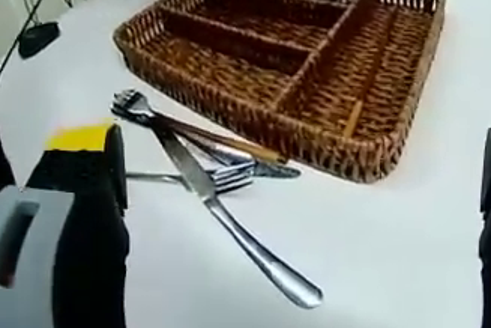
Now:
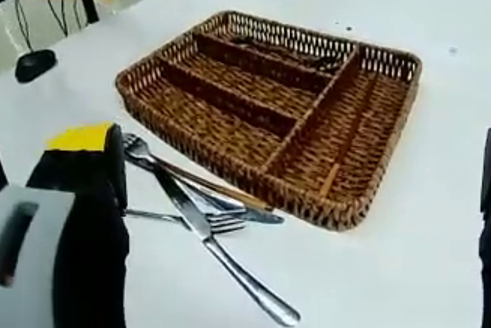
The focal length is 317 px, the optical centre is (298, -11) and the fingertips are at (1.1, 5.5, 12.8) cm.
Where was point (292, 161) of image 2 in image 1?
[307, 103]
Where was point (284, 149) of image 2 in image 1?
[297, 85]
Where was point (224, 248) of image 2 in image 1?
[230, 211]
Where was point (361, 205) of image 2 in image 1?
[392, 145]
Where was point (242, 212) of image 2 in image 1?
[251, 166]
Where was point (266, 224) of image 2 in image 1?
[279, 180]
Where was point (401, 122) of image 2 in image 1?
[429, 52]
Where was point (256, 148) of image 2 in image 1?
[266, 91]
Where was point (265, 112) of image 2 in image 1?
[274, 49]
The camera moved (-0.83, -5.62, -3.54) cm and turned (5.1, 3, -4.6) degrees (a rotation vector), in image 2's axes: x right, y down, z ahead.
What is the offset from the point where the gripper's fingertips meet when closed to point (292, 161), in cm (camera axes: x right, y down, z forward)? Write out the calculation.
In image 1: (307, 103)
Lens distortion: too large to triangulate
Estimated depth ~ 30.6 cm
Right of the camera ~ -0.7 cm
Down from the camera ~ 18.5 cm
Offset = (right, down, depth) - fingertips = (-0.7, 18.5, 30.6) - (1.1, 5.5, 12.8) = (-1.8, 13.0, 17.8) cm
Is that point where the fingertips would close? no
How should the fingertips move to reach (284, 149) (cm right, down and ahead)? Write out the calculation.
In image 1: (297, 85)
Lens distortion: too large to triangulate
Estimated depth ~ 28.9 cm
Right of the camera ~ -1.4 cm
Down from the camera ~ 16.0 cm
Offset = (right, down, depth) - fingertips = (-1.4, 16.0, 28.9) - (1.1, 5.5, 12.8) = (-2.5, 10.5, 16.1) cm
Is that point where the fingertips would close? no
